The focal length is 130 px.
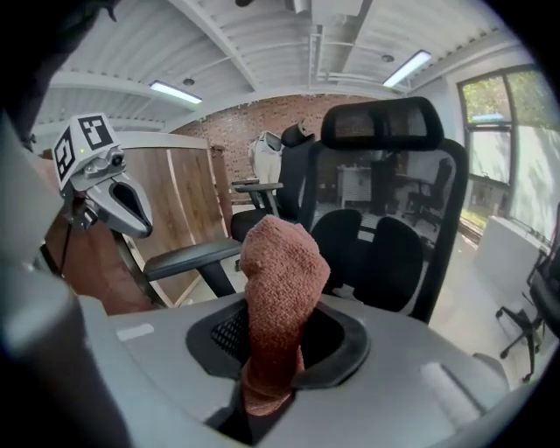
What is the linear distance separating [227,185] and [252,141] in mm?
2088

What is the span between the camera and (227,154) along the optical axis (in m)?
2.785

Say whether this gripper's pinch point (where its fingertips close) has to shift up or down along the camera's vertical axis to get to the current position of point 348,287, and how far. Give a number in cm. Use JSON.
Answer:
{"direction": "down", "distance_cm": 12.3}

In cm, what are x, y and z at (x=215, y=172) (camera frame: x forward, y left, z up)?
(98.2, 54.8, 44.2)

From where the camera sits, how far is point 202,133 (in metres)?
2.624

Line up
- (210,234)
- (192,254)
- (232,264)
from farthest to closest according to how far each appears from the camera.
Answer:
(232,264)
(210,234)
(192,254)

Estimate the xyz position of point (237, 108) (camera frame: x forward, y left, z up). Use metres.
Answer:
(2.333, 1.007, 2.669)

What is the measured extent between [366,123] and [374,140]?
59 millimetres

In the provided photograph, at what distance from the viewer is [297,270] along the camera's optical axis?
66 mm

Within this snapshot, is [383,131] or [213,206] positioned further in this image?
[213,206]

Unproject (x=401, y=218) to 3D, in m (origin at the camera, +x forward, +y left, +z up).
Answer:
(0.260, -0.294, 0.019)

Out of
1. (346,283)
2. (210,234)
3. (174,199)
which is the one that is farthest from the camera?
(210,234)

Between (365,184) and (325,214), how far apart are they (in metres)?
0.146

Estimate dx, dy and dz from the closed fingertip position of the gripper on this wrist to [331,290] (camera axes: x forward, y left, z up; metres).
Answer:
(0.275, -0.164, -0.154)

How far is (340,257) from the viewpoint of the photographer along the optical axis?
34.4cm

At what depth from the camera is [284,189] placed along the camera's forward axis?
1.025 meters

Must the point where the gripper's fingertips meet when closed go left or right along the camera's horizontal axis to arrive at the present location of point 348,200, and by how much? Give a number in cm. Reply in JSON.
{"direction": "right", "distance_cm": 20.0}

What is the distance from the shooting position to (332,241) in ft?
1.195

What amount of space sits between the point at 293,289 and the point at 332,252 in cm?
32.9

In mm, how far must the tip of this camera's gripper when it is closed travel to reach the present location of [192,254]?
259

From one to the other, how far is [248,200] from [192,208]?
8.401 feet

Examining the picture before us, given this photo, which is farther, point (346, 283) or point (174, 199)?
point (174, 199)

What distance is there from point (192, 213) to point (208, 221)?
16.8cm

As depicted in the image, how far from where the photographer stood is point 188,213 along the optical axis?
28.71 inches

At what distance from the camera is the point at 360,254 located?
0.311 m

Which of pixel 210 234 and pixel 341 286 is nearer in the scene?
pixel 341 286

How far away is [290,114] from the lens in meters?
2.288
